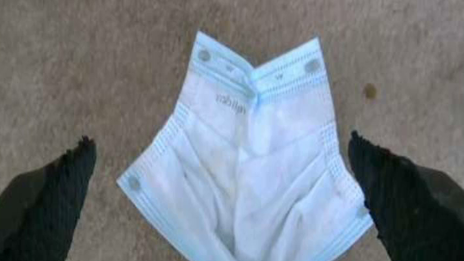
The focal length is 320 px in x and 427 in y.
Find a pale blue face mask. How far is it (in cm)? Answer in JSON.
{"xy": [243, 182], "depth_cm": 18.0}
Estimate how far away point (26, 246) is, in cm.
7.9
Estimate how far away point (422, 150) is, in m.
0.173
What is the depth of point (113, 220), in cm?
20.2
